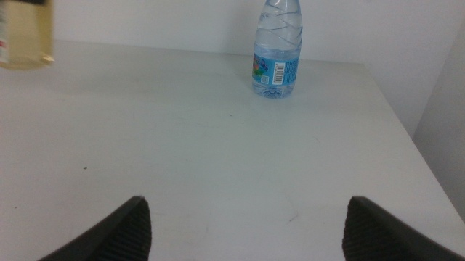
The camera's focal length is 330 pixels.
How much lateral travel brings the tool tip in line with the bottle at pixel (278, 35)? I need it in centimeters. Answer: right: 5.4 centimeters
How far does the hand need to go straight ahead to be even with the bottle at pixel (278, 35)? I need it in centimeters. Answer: about 35.4 centimeters
